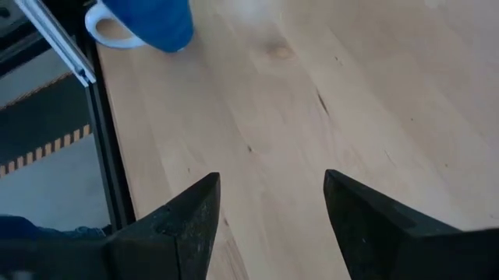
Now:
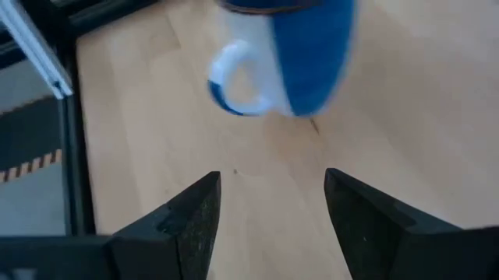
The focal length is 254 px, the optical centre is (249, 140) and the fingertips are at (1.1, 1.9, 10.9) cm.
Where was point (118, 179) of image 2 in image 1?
[146, 158]
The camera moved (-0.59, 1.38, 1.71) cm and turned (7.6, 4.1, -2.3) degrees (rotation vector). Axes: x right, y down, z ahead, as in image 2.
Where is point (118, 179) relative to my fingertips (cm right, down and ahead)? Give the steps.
Same point in image 1: (146, 158)
Lens distortion: small
Without the rotation = (146, 158) rotated by (-7.6, -4.1, 2.3) degrees = (121, 189)
Shift in y = 189 - 179 = 10 px
Pixels from centre = 189 - 140 = 49 px
Depth = (focal length × move down - pixels from centre × move ahead) / shift = (254 × 1.38 - 49 × 1.71) / 10 = (350.52 - 83.79) / 10 = 266.73 / 10 = 26.7 cm
Right of the camera = (x - centre x) × depth / focal length = (118 - 249) × 26.7 / 254 = -13.8 cm
Down from the camera = (y - centre y) × depth / focal length = (179 - 140) × 26.7 / 254 = 4.1 cm
Offset = (right, down, depth) - fingertips = (-13.8, 4.1, 26.7) - (1.1, 1.9, 10.9) = (-14.9, 2.2, 15.8) cm
Between the fingers? no
